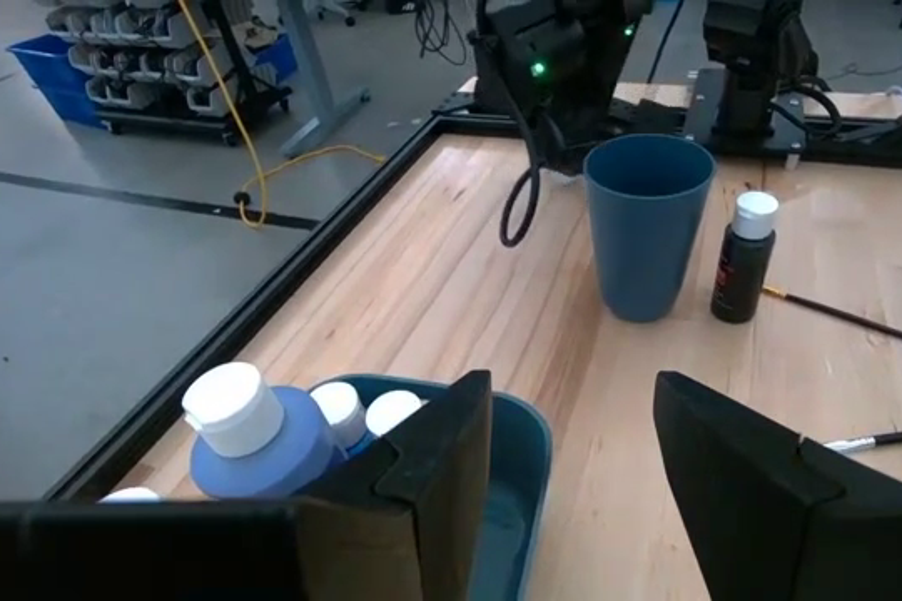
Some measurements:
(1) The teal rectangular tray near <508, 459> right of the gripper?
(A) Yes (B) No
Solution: B
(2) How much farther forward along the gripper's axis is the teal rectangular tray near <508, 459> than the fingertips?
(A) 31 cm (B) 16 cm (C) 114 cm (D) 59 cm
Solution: B
